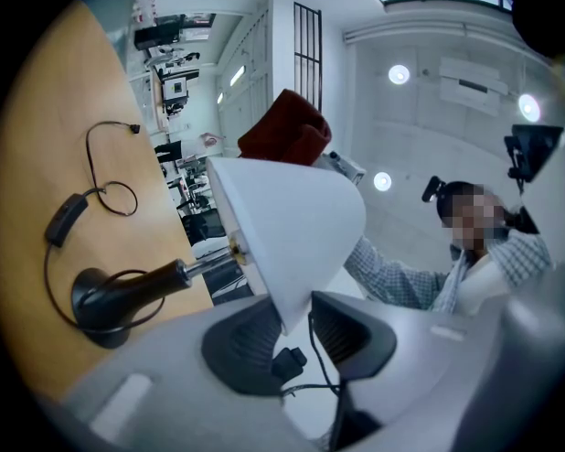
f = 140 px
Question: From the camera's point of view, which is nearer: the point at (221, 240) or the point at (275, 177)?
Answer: the point at (275, 177)

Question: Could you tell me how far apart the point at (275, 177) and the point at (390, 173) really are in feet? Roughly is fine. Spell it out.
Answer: thirteen feet

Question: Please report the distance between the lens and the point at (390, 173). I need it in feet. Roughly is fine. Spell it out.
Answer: nine feet

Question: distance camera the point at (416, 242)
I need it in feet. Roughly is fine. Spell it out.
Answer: eight feet

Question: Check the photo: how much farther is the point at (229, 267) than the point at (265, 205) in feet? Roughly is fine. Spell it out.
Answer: seven feet

